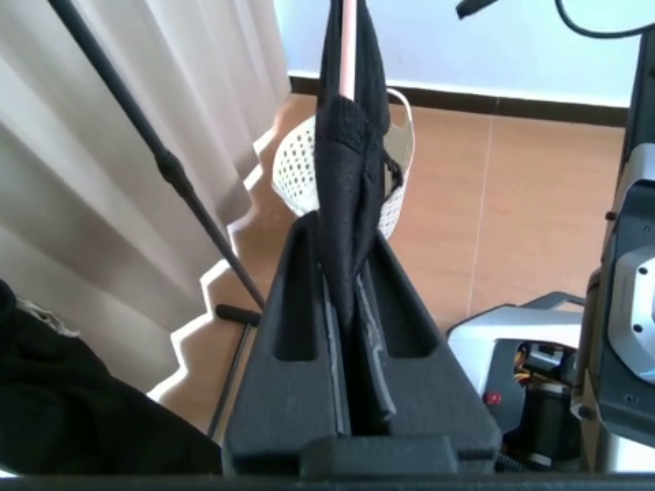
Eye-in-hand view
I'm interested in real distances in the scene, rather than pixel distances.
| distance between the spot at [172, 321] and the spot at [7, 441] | 100.8 centimeters. |
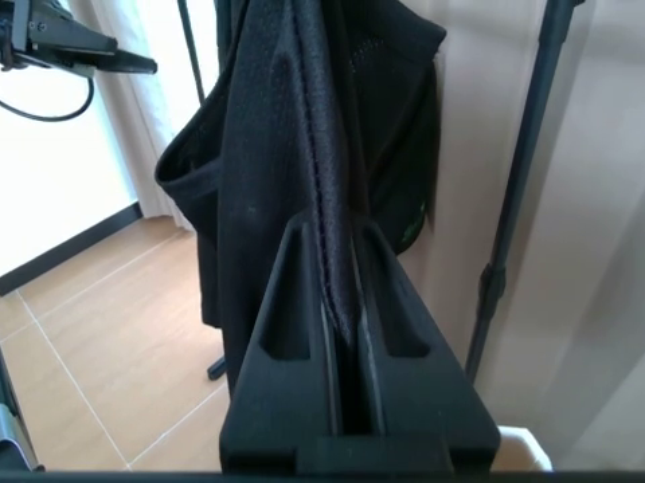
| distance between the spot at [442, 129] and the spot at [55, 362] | 151.6 centimeters. |
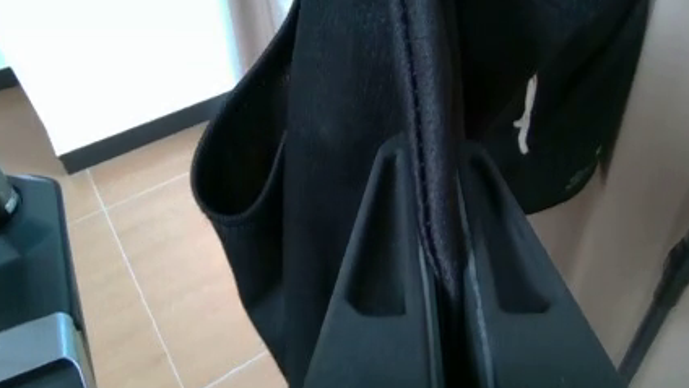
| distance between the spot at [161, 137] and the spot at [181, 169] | 24.6 centimeters. |
